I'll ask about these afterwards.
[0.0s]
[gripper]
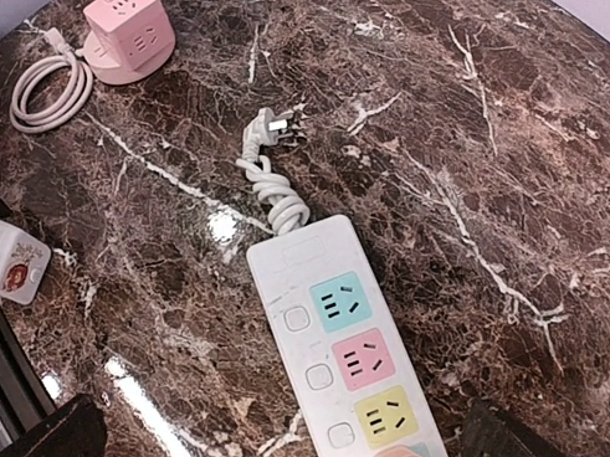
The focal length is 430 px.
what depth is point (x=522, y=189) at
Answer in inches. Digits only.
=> 13.5
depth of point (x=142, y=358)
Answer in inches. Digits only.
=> 11.8
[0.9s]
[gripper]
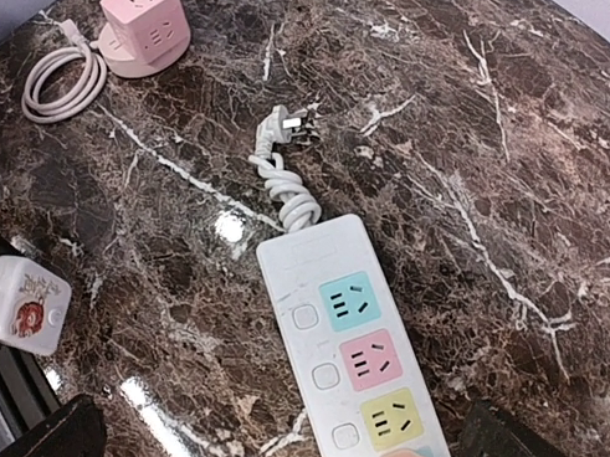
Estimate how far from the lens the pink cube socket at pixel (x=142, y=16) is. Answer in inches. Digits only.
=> 12.8
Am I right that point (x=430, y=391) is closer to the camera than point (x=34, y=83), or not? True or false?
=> True
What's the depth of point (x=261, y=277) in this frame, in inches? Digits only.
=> 12.6
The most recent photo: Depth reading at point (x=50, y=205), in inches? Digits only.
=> 13.8
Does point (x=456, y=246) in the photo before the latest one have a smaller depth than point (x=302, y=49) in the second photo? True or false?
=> True
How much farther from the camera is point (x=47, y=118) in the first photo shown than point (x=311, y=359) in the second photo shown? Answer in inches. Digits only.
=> 4.6
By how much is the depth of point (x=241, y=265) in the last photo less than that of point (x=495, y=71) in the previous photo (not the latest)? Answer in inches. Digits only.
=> 2.7
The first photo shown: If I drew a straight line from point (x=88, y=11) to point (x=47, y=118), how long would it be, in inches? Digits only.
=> 5.0
